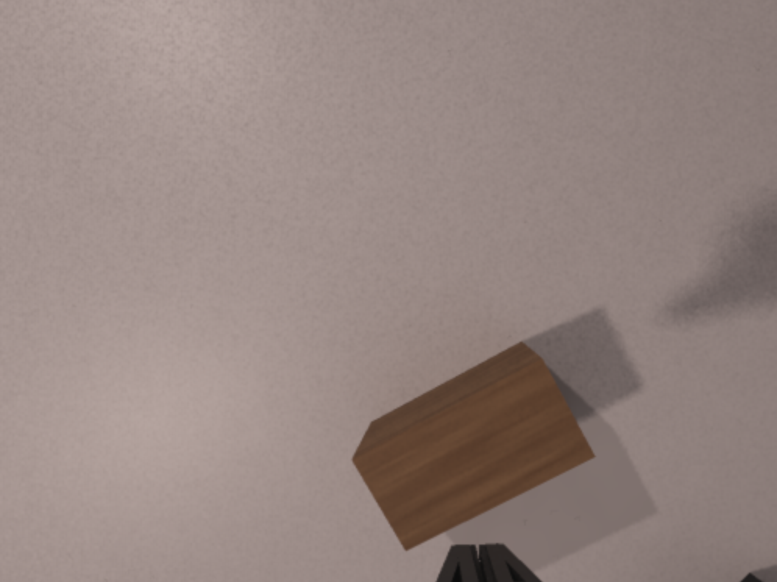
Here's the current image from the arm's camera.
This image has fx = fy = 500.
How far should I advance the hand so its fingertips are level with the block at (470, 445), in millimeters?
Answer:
75 millimeters
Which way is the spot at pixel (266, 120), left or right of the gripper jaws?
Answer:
left
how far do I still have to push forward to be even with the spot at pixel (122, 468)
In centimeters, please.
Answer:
13.2 centimeters
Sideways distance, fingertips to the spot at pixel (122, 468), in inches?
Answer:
left: 6.0 inches
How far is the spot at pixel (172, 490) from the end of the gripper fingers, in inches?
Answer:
7.4 inches
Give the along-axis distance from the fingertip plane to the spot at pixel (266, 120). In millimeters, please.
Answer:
126 millimeters
